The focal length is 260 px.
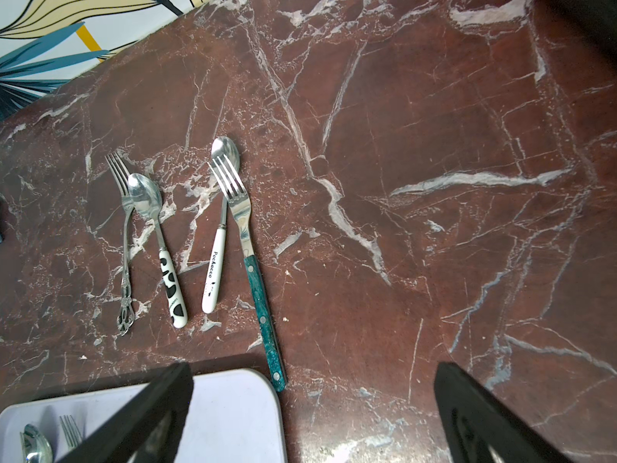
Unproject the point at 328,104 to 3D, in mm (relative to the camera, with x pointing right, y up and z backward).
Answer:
(21, 124, -270)

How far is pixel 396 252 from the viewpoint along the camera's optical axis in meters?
0.22

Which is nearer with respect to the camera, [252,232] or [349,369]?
[349,369]

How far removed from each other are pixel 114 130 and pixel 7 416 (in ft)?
1.18

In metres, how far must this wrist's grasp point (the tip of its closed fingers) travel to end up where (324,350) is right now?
0.14

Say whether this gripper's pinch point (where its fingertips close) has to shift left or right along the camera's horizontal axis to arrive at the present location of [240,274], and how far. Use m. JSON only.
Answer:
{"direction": "left", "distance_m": 0.072}

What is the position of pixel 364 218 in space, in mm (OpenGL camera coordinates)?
(52, 11, -238)

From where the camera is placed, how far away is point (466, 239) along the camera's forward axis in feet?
0.69

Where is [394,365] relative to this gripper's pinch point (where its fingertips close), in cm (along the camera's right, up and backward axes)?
(6.8, -5.2, -11.4)

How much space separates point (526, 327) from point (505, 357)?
25mm

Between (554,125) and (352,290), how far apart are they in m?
0.20

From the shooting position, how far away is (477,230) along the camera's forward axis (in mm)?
208

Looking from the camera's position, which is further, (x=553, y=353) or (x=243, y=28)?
(x=243, y=28)

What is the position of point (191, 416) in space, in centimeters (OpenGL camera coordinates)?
(-11.3, -16.6, -25.4)

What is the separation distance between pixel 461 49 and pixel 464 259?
0.18 meters

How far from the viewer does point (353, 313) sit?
22.7 cm

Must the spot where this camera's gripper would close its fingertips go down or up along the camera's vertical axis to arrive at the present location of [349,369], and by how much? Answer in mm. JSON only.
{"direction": "down", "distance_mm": 59}

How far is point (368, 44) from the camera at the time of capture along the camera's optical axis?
0.880ft

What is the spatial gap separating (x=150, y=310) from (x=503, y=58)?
422mm

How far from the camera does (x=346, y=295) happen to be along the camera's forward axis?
9.12 inches

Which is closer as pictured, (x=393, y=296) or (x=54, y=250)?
(x=393, y=296)

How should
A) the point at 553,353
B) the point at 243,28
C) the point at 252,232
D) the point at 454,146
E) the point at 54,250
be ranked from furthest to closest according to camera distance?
the point at 54,250 > the point at 243,28 > the point at 252,232 > the point at 454,146 > the point at 553,353

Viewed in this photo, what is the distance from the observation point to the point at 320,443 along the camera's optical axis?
0.713 feet

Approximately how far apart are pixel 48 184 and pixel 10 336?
20.4cm

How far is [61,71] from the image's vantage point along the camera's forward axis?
0.45m

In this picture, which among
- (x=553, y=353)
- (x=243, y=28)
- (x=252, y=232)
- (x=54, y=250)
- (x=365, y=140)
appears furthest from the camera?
(x=54, y=250)

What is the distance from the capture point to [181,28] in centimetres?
36.5
